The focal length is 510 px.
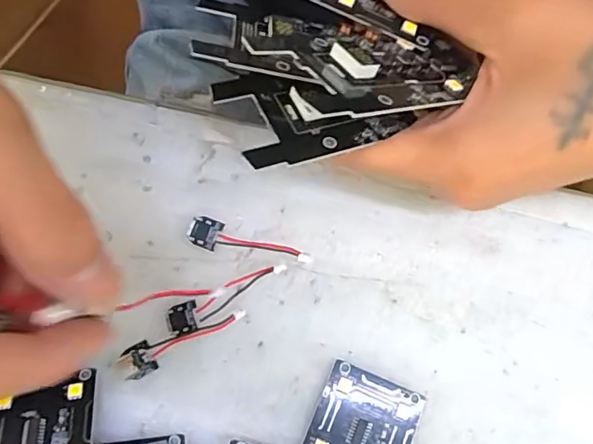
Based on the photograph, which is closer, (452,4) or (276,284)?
(452,4)

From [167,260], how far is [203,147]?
2.01 inches

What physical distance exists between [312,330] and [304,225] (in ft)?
0.14

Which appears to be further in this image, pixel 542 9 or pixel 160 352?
pixel 160 352

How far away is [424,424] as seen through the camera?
194 millimetres

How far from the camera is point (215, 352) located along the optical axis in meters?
0.20

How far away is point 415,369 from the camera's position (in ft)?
0.65

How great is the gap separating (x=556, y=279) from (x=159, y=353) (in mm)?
162

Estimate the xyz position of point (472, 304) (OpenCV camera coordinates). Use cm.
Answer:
(7.1, 3.4, 20.3)

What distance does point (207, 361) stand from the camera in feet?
0.66

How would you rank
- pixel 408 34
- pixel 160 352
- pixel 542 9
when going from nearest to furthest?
pixel 542 9 < pixel 408 34 < pixel 160 352

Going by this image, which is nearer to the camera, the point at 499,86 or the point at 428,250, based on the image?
the point at 499,86

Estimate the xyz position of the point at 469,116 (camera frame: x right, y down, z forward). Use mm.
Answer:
(55, -33, 158)

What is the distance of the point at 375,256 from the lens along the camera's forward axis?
20.8 cm

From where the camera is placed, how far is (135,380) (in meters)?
0.20

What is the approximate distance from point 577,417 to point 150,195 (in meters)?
0.19

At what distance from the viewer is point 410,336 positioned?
7.94 inches

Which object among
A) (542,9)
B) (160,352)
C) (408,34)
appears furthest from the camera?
(160,352)

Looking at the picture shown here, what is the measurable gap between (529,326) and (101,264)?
16.1cm

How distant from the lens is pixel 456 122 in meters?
0.16

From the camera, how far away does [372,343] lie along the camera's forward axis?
0.20m

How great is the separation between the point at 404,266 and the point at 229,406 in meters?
0.09

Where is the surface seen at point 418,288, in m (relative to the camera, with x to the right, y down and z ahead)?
(0.050, 0.027, 0.206)
